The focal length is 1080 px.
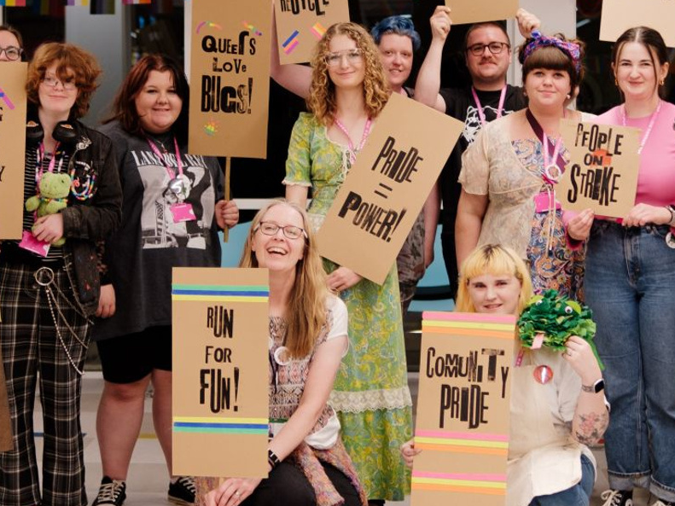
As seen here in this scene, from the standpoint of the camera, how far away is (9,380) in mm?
3189

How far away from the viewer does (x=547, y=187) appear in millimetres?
3276

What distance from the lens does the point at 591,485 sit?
119 inches

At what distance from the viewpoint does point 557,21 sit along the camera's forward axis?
17.5 feet

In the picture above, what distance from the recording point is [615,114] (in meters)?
3.32

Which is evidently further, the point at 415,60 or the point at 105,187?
the point at 415,60

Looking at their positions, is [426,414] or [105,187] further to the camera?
[105,187]

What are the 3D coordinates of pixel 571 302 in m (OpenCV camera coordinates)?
(0.61, 0.13, 2.82)

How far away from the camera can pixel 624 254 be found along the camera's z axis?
325 cm

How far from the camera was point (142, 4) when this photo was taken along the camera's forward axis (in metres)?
5.62

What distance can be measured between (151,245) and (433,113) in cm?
102

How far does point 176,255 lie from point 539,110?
125 cm

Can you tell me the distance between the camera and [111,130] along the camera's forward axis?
356cm

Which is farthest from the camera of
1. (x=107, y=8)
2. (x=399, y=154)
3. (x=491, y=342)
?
(x=107, y=8)

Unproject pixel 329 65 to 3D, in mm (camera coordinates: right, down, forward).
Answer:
(-23, -570, 3265)

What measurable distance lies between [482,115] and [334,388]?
3.58 ft

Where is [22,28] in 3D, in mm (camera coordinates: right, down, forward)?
(-1649, -1175, 5613)

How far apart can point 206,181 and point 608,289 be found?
4.43ft

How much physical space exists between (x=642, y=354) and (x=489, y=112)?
0.97 metres

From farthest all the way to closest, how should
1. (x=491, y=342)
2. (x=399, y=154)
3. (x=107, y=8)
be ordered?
1. (x=107, y=8)
2. (x=399, y=154)
3. (x=491, y=342)

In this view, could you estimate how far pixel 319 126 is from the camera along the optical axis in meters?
3.32

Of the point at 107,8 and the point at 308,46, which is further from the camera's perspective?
the point at 107,8

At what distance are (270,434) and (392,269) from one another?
2.21ft
